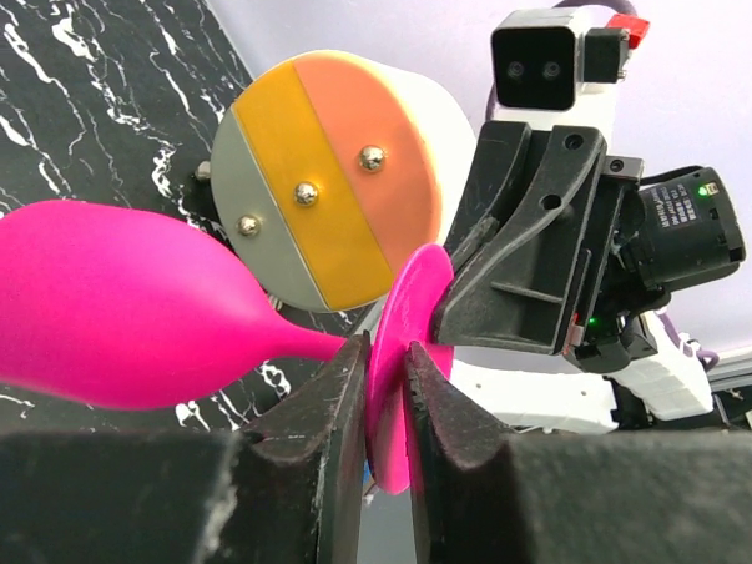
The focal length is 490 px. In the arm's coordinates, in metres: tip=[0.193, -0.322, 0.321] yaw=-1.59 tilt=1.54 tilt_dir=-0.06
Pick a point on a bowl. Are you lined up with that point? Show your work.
Bowl: pixel (112, 318)
Spot straight below the gripper: (384, 346)
Error right in the picture ≈ -0.048 m
Error up in the picture ≈ 0.012 m
Picture right, in the arm's axes = (cos(yaw), sin(yaw)) = (cos(-1.59), sin(-1.59)) = (-0.019, -1.000)
Picture up, in the arm's axes = (-sin(yaw), cos(yaw)) = (1.000, -0.019)
Move = error right × picture right + error up × picture up = -0.048 × (-0.019, -1.000) + 0.012 × (1.000, -0.019) = (0.013, 0.048) m
Goal = tip + move = (0.193, -0.322) + (0.013, 0.048) = (0.206, -0.274) m
Length of the move = √(0.013² + 0.048²) = 0.050 m
Lined up (within 0.02 m)? 0.050 ≥ 0.02, so no
